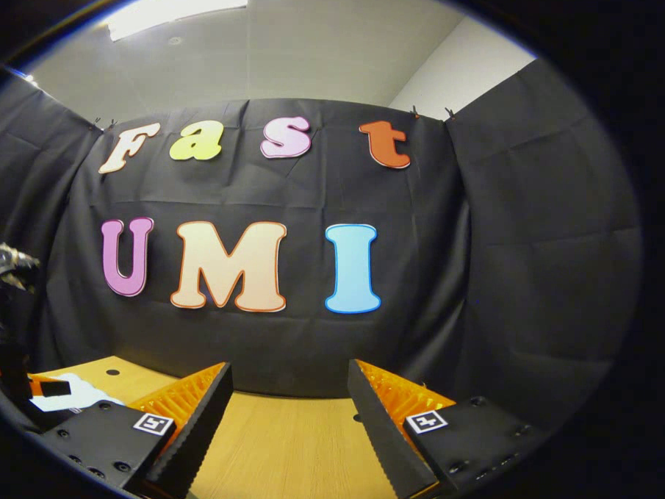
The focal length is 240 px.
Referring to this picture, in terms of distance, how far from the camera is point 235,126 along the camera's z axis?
0.790 metres

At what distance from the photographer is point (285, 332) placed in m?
0.657

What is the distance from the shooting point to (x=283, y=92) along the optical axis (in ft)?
6.035

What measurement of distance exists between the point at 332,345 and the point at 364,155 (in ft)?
2.473

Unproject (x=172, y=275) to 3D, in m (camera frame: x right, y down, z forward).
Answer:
(-0.505, 0.093, 0.621)

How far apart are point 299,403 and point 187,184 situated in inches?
36.91

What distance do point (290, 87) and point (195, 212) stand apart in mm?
1992

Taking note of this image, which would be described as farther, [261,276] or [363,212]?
[363,212]

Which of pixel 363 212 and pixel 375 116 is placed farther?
pixel 375 116

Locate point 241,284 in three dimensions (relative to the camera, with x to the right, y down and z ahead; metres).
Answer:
(-0.274, 0.121, 0.669)

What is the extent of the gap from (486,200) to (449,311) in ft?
1.553

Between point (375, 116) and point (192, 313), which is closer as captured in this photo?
point (192, 313)

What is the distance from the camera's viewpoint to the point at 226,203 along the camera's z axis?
0.711 m

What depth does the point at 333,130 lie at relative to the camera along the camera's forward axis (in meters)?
0.840

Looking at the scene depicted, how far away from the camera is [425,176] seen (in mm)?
827

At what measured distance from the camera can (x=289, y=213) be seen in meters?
0.747

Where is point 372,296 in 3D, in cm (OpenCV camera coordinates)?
(12.8, 16.2, 70.9)

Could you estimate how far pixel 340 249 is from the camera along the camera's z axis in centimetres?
73.2

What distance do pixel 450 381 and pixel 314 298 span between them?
0.692 meters

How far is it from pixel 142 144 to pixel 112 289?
29.27 inches

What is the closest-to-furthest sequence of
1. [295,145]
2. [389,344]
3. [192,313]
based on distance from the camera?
[192,313] < [389,344] < [295,145]

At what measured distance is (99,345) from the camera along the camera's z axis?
51.9 centimetres

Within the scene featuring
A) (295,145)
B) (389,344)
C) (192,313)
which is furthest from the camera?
(295,145)
